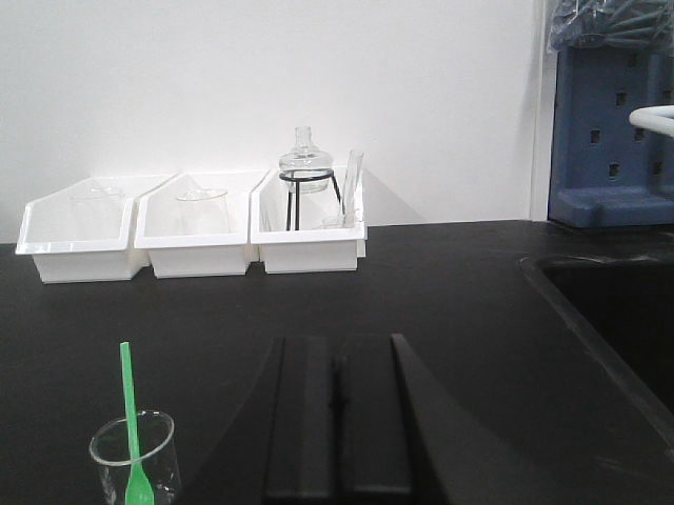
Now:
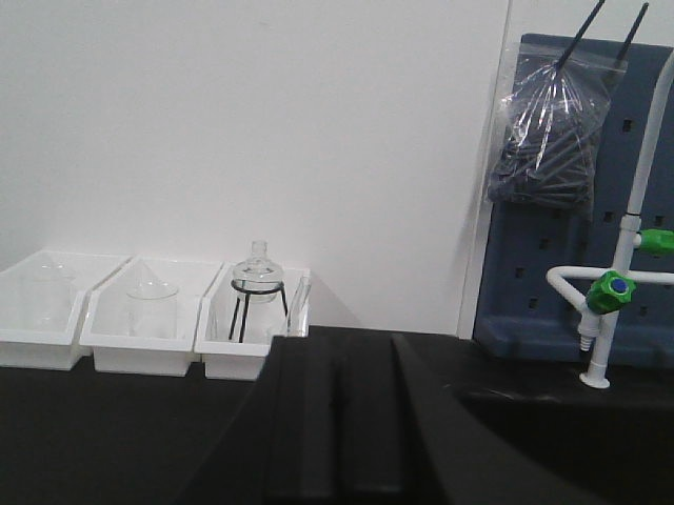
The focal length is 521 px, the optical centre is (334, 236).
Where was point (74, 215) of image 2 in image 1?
[115, 136]
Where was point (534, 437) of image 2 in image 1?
[632, 298]
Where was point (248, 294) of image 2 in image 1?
[297, 182]
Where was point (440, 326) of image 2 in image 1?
[510, 211]
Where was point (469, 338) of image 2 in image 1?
[544, 219]
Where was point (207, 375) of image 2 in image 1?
[268, 270]
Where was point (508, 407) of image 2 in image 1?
[598, 271]
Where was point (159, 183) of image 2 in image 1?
[194, 91]
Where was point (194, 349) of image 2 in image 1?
[250, 241]
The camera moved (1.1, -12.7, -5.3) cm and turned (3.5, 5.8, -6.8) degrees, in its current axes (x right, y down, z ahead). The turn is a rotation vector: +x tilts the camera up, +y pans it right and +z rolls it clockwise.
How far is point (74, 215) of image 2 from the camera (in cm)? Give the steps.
Match in image 1: (115, 136)
Lens distortion: small
With the camera's turn undone = (115, 136) rotated by (-3.5, -5.8, 6.8) degrees = (65, 135)
Parallax in y = 135 - 215 = -80 px
Pixels from centre = 135 - 236 = -101 px
Depth = (focal length * move down - pixels from centre * move ahead) / parallax = (521 * (-12.7) - (-101) * (-5.3)) / (-80) = (-6616.7 - 535.3) / (-80) = -7152 / (-80) = 89.4 cm
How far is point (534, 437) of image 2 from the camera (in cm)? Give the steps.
Match in image 1: (632, 298)
Lens distortion: small
With the camera's turn undone = (632, 298) rotated by (-3.5, -5.8, 6.8) degrees = (558, 357)
Parallax in y = 357 - 437 = -80 px
Pixels from centre = 357 - 236 = 121 px
Depth = (focal length * move down - pixels from centre * move ahead) / parallax = (521 * (-12.7) - 121 * (-5.3)) / (-80) = (-6616.7 - (-641.3)) / (-80) = -5975.4 / (-80) = 74.7 cm
